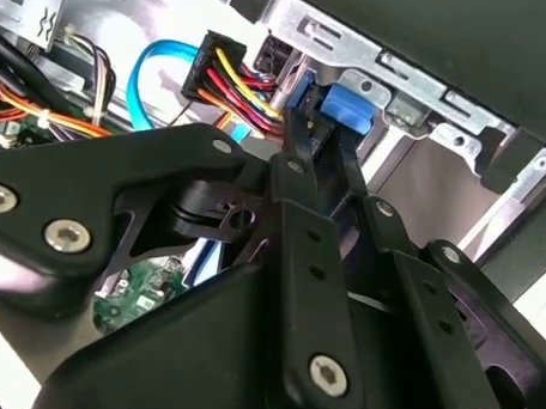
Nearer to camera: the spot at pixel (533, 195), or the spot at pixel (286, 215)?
the spot at pixel (286, 215)
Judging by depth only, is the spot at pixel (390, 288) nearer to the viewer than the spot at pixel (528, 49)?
yes
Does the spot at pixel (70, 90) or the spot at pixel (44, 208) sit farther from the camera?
the spot at pixel (70, 90)
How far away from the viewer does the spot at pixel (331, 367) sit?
7 centimeters
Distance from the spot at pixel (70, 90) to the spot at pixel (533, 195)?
28 centimeters
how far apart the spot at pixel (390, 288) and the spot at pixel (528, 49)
8 centimeters
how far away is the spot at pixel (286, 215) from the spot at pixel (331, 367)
3 centimeters
